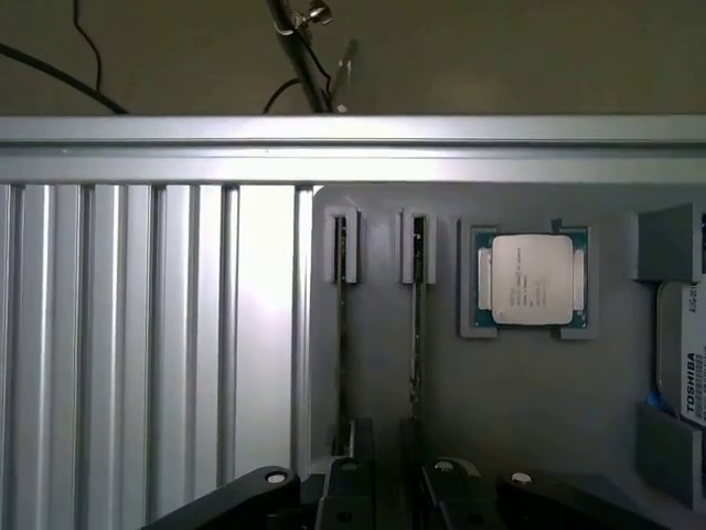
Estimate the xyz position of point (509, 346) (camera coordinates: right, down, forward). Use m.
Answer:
(0.078, 0.038, 0.215)

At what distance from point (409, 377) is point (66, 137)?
221 mm

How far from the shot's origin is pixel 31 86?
1.134 metres

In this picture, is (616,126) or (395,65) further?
(395,65)

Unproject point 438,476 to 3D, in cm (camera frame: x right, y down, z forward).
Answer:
(2.0, 4.9, 10.2)

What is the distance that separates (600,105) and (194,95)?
101.5cm

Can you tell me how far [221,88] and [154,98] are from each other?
0.173m

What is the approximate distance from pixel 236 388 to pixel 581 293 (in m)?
0.178

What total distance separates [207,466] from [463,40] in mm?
1149

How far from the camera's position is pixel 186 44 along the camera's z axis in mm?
1102

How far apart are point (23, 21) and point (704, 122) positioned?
1500 millimetres

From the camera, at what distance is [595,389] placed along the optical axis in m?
0.212

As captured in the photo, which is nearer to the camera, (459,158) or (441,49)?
(459,158)

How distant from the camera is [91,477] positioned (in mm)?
231

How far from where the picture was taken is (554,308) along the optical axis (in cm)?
20.1

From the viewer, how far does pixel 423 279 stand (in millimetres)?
192

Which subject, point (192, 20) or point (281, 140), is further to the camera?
point (192, 20)

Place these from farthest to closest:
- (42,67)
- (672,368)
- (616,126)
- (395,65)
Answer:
1. (395,65)
2. (42,67)
3. (616,126)
4. (672,368)

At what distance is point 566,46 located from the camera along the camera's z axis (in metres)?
1.075

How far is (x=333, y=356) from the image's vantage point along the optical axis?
21.9 centimetres

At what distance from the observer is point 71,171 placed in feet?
0.759

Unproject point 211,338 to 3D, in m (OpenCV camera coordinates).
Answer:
(-0.074, 0.036, 0.228)

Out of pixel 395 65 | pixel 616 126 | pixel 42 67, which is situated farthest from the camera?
pixel 395 65
